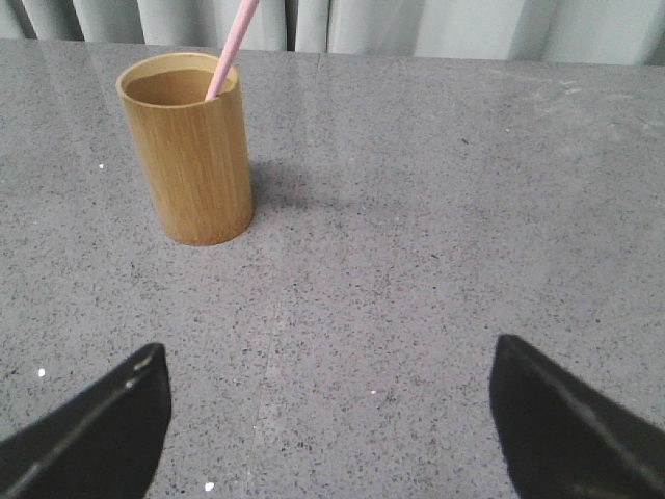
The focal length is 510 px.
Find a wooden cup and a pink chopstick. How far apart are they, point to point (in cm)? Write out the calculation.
Wooden cup: at (190, 140), depth ≈ 34.5 cm
Pink chopstick: at (224, 61), depth ≈ 31.8 cm
Offset across the image ≈ 5.2 cm
Depth offset = 34.5 - 31.8 = 2.7 cm
Straight-line distance = √(offset across the image² + depth offset²) = √(5.2² + 2.7²) = 5.9 cm
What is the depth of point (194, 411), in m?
0.320
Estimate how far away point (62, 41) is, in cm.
68.3
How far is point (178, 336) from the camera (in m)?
0.359
